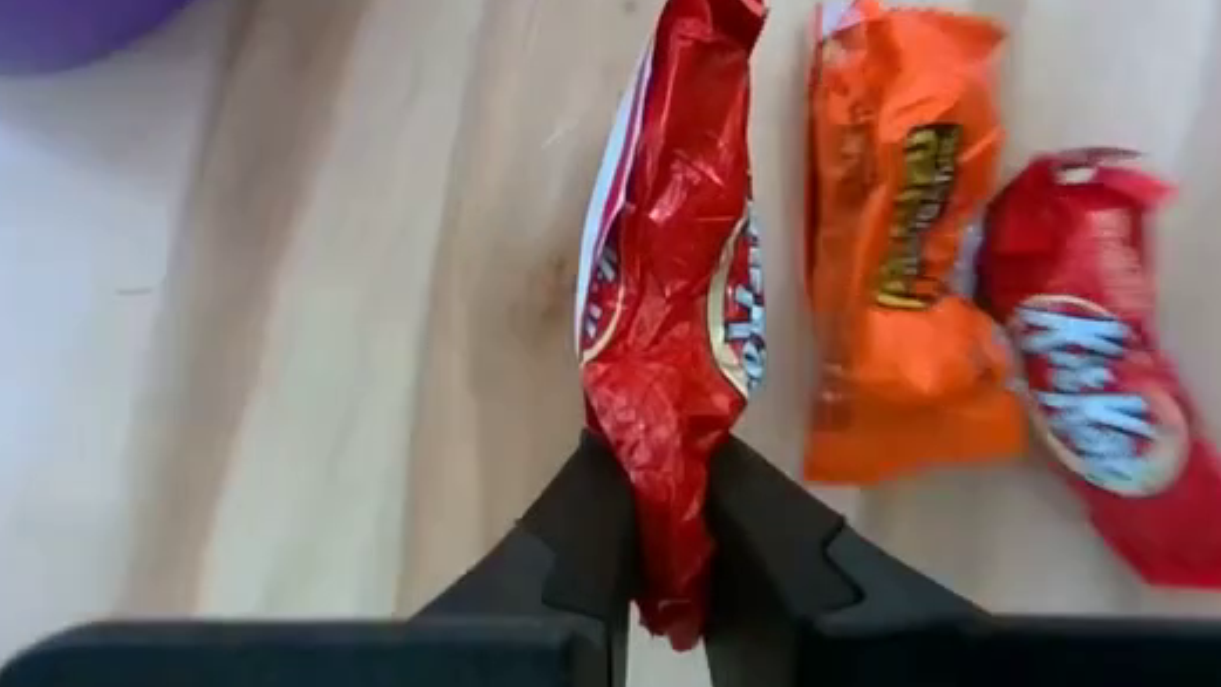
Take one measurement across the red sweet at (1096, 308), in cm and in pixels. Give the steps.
Actual span ≈ 7.7 cm
Edges: (1048, 156), (1183, 586)
Apparent span = sqrt((1183 - 1048)^2 + (586 - 156)^2) = 451 px
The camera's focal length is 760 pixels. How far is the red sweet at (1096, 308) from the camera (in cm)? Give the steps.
Distance = focal length * actual span / apparent span = 760 * 7.7 / 451 = 13.0 cm
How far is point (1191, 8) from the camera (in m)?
0.140
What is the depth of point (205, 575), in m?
0.133
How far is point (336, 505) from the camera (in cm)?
13.4
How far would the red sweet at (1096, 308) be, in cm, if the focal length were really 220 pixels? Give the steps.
Distance = focal length * actual span / apparent span = 220 * 7.7 / 451 = 3.8 cm
